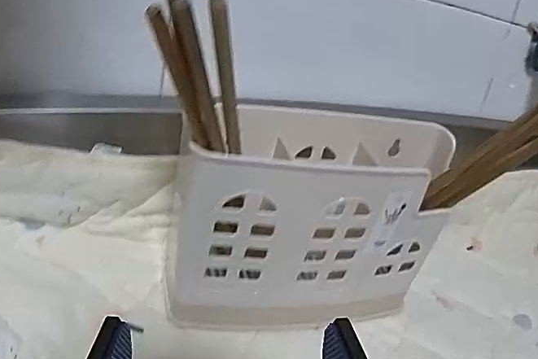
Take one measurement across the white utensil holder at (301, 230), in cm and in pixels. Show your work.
Actual size ≈ 15.3 cm
Edge pixels: (300, 326), (318, 111)
Apparent size = √((318 - 300)² + (326 - 111)²) = 216 px
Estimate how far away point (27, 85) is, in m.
0.35
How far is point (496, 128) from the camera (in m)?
0.46
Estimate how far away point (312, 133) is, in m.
0.33
